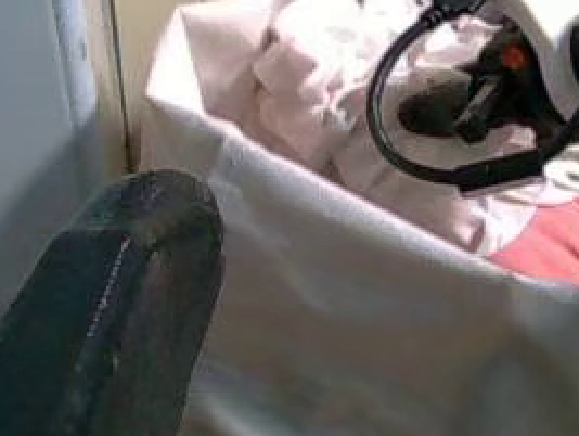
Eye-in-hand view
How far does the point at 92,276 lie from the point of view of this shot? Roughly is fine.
About 3 in.
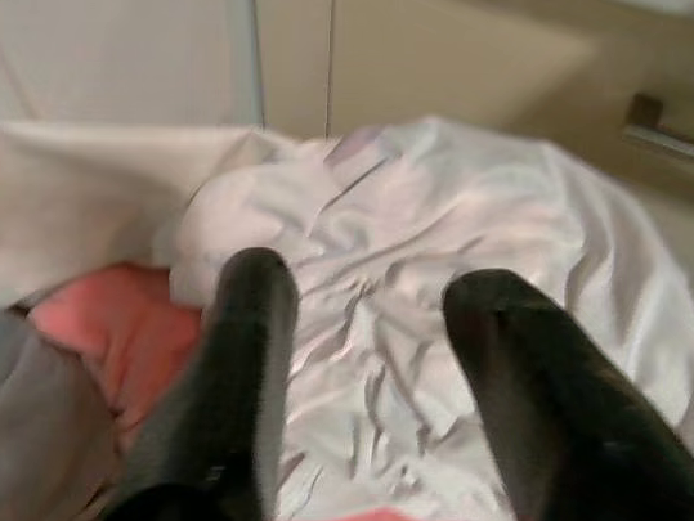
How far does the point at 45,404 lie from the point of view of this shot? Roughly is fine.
About 10 in.
